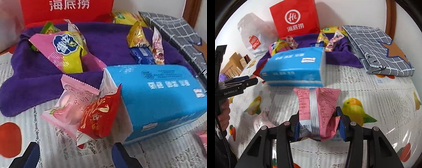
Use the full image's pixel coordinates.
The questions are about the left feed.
Report the depth value at the red candy packet @ (100, 117). [cm] A rough figure will do.
Answer: 12
In the actual world, the tissue pack @ (156, 97) is how far from the red candy packet @ (100, 117) (cm)? A rough figure will do.
Answer: 7
How do the spot at (70, 7) and the tissue pack @ (156, 97) compare, which is closer to the camera?
Answer: tissue pack @ (156, 97)
Say the depth of the spot at (28, 6). [cm] A rough figure will do.
Answer: 25
